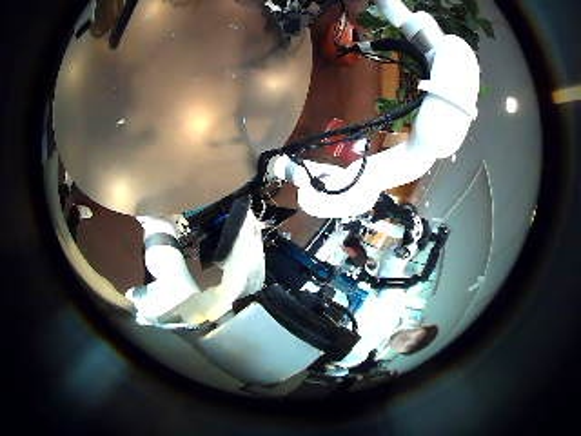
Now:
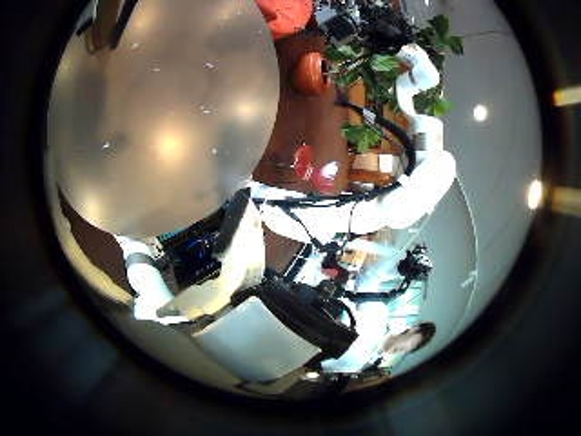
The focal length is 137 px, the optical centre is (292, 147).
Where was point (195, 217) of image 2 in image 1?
[222, 193]
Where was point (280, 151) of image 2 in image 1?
[312, 125]
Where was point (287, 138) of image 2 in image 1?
[320, 111]
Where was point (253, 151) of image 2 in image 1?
[282, 126]
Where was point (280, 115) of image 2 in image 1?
[312, 87]
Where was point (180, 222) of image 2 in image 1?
[207, 199]
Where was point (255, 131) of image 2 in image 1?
[286, 101]
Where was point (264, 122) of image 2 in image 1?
[295, 91]
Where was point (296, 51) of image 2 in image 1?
[326, 20]
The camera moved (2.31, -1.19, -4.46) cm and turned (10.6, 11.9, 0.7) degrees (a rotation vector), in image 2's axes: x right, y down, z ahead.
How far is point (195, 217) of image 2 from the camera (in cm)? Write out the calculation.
Match in image 1: (222, 193)
Lens distortion: too large to triangulate
Depth by eye ≈ 32.3 cm
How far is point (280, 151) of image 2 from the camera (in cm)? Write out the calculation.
Match in image 1: (312, 125)
Lens distortion: small
Without the rotation = (312, 125) rotated by (-10.6, -11.9, -0.7) degrees = (283, 151)
Disparity in x = 283 - 280 = 3 px, too small to triangulate
Depth by eye ≈ 192.3 cm
